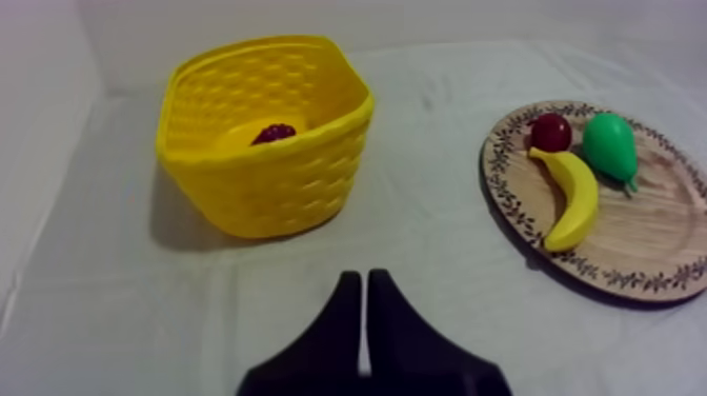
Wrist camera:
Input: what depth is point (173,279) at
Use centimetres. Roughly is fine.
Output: 35
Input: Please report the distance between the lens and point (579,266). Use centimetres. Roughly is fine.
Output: 32
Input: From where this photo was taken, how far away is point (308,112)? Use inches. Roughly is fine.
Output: 20
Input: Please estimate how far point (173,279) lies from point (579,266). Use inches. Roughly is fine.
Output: 15
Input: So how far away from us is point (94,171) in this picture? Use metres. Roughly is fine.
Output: 0.48
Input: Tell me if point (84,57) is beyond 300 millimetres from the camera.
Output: Yes
